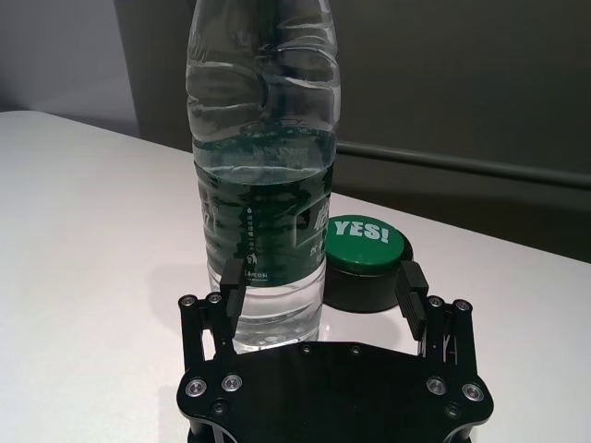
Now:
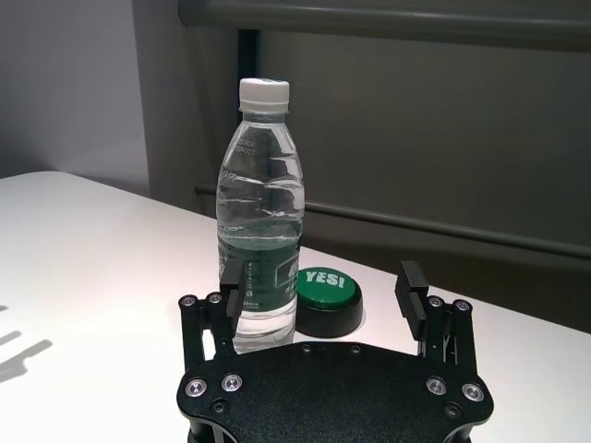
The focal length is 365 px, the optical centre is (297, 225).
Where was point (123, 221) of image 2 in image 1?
[103, 166]
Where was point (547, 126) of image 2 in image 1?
out of view
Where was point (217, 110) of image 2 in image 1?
hidden
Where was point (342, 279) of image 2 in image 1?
[385, 230]
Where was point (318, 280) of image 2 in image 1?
[352, 232]
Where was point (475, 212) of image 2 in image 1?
[524, 150]
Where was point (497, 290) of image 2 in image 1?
[543, 240]
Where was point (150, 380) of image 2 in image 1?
[118, 380]
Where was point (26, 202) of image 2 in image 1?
out of view
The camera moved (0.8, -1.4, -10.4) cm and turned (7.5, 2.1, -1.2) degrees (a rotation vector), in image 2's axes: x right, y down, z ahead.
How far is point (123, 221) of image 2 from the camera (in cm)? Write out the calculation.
Match in image 1: (103, 166)
Lens distortion: small
Corrected for the turn = (103, 166) rotated by (-7.5, -2.1, 1.2) degrees = (89, 209)
Disparity in x = 89 - 123 = -34 px
Pixels from centre = 89 - 297 = -208 px
Depth = (focal length * move right - pixels from centre * move ahead) / disparity = (365 * 0.8 - (-208) * (-10.4)) / (-34) = (292 - 2163.2) / (-34) = -1871.2 / (-34) = 55.0 cm
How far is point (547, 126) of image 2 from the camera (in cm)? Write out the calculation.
Match in image 1: out of view, so can't triangulate
Estimated depth ~ 71.0 cm
